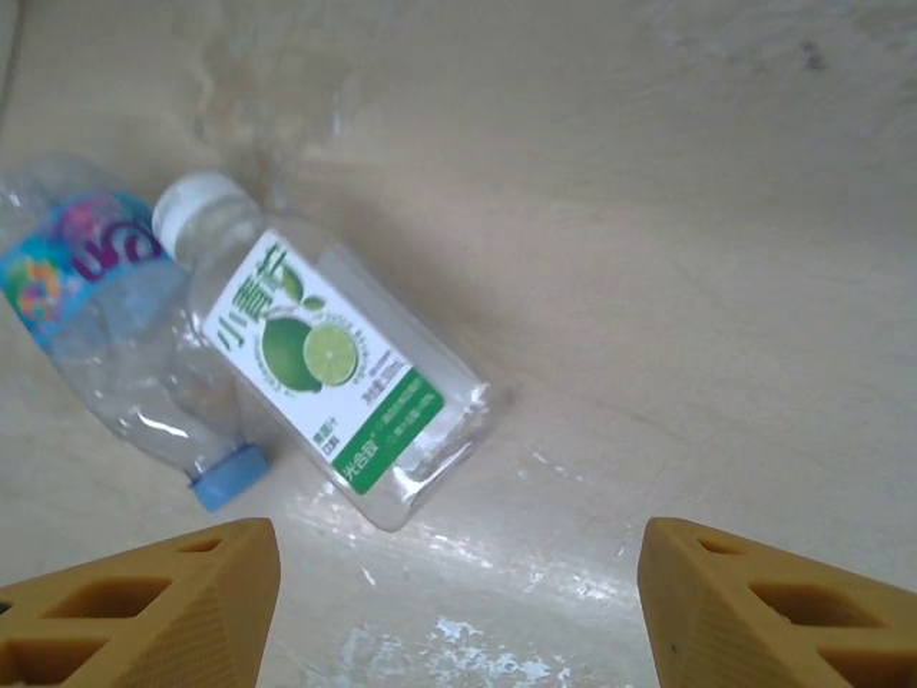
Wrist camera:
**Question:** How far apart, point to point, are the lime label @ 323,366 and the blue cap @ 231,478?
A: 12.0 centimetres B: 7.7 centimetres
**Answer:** B: 7.7 centimetres

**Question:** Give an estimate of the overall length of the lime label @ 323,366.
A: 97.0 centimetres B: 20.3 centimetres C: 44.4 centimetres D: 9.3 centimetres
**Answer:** D: 9.3 centimetres

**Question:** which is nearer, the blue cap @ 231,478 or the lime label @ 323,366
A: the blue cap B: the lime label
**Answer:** B: the lime label

